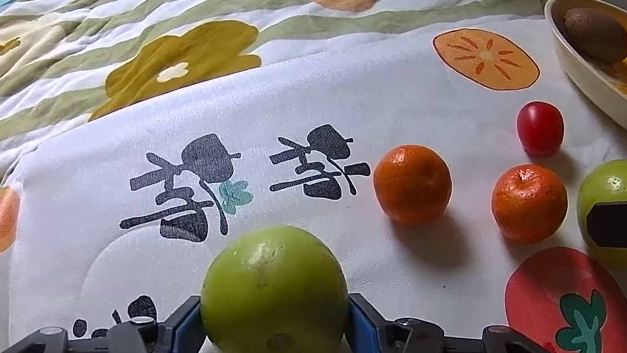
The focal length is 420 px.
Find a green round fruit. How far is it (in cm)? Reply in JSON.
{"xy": [275, 295], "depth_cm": 11.9}
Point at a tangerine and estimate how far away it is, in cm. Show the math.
Position in the image: (412, 179)
Edges: (403, 145), (422, 222)
Span in pixels = √((422 − 403)² + (222 − 145)²) = 79 px
Actual span ≈ 3.5 cm
Depth = focal length × actual span / span in pixels = 420 × 3.5 / 79 = 18.6 cm
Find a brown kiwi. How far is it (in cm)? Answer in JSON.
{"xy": [589, 30], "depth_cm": 24.4}
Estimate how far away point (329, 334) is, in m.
0.125
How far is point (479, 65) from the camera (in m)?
0.263
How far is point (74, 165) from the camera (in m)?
0.234
